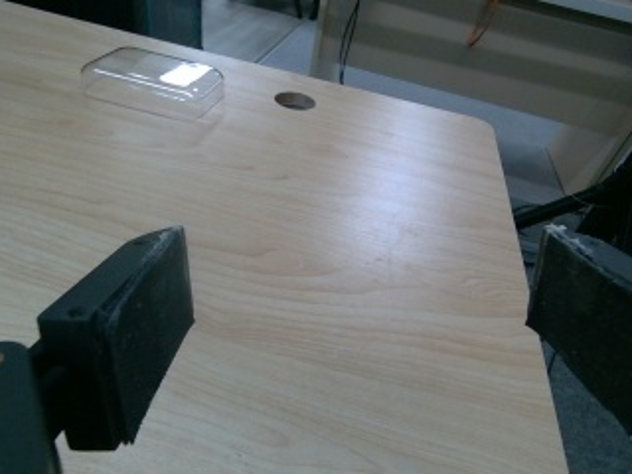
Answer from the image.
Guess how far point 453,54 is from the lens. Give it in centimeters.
149.0 centimeters
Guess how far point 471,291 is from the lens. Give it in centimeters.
30.1 centimeters
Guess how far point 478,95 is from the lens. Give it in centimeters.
155.3 centimeters
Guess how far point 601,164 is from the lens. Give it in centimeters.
159.6 centimeters
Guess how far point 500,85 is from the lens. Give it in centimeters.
150.9 centimeters
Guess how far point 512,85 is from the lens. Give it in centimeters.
149.8 centimeters
